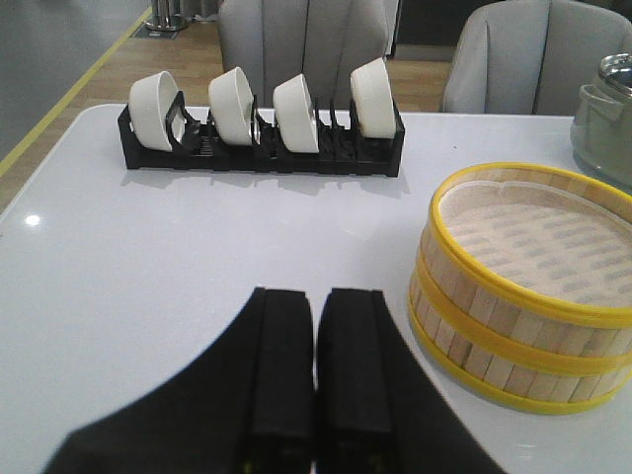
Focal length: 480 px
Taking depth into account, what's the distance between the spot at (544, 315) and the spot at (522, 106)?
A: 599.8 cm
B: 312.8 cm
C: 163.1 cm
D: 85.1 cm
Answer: D: 85.1 cm
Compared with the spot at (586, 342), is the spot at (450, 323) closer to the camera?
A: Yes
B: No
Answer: B: No
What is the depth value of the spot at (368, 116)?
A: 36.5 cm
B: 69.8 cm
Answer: B: 69.8 cm
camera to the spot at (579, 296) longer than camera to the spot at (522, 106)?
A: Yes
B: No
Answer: B: No
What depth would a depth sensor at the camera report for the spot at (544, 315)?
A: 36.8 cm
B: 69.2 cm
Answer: A: 36.8 cm
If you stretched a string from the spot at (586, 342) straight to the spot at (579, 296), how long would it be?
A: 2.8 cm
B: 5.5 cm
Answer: B: 5.5 cm
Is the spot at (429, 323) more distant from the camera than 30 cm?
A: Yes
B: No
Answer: A: Yes
